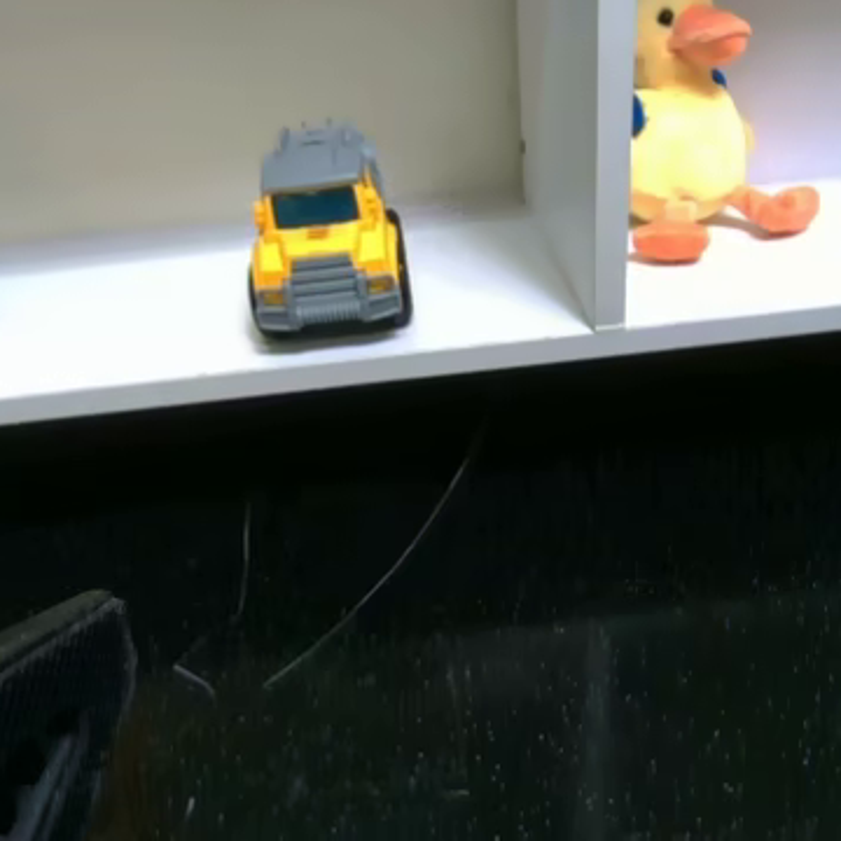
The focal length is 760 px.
In a mirrored copy of the camera image, which side of the yellow duck located at <690, 129> would the yellow toy truck located at <325, 283> appear on: left or right? right
The arm sets a ruler down so it separates the yellow duck located at <690, 129> from the yellow toy truck located at <325, 283>. Which side of the ruler is the yellow duck located at <690, 129> on in the image, left or right? right
If objects in the photo were listed from top to bottom, which of the yellow toy truck located at <325, 283> or the yellow duck located at <690, 129> would come earlier? the yellow duck
